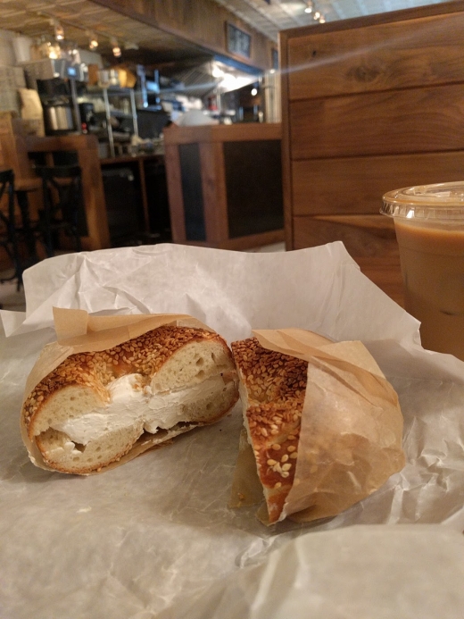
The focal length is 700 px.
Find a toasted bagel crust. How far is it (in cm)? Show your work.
Pixel: (112, 363)
Endpoints: (27, 431), (228, 351)
Span in pixels = √((228 - 27)² + (431 - 351)²) = 216 px
True span ≈ 11.1 cm
Distance from the camera = focal length × true span / span in pixels = 700 × 11.1 / 216 = 36.0 cm
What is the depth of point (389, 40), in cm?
50.3
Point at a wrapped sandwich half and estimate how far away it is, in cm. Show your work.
Pixel: (123, 390)
Endpoints: (21, 428), (230, 353)
Span in pixels = √((230 - 21)² + (428 - 353)²) = 222 px
True span ≈ 11.3 cm
Distance from the camera = focal length × true span / span in pixels = 700 × 11.3 / 222 = 35.6 cm
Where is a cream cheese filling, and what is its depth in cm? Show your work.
Pixel: (138, 408)
Endpoints: (51, 426), (224, 385)
Span in pixels = √((224 - 51)² + (426 - 385)²) = 178 px
True span ≈ 9.0 cm
Distance from the camera = focal length × true span / span in pixels = 700 × 9.0 / 178 = 35.4 cm
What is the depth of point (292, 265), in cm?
41.9
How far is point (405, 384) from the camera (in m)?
0.361
